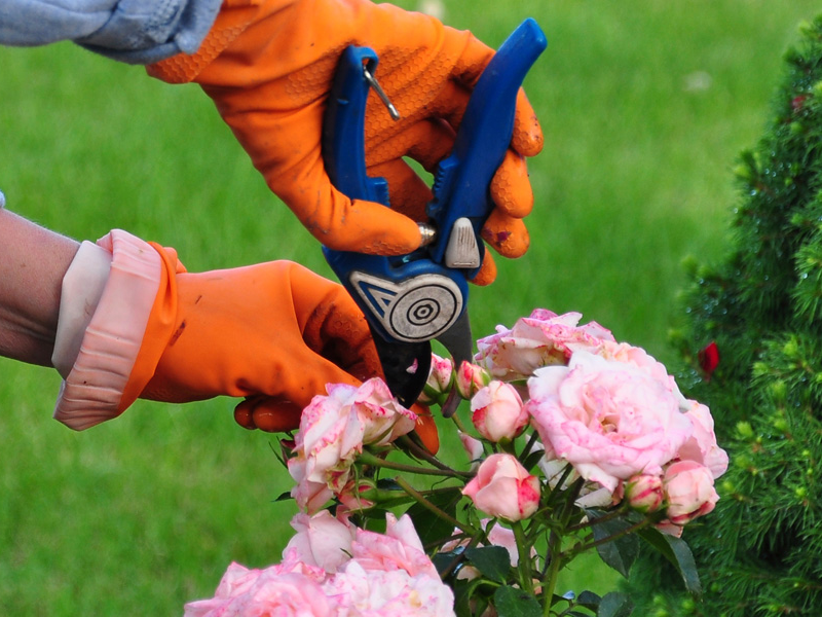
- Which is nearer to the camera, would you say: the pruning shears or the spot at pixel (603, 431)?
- The spot at pixel (603, 431).
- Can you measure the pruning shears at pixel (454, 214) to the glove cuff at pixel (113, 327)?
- Around 20.5 cm.
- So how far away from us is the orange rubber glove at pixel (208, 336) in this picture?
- Around 108.4 cm.
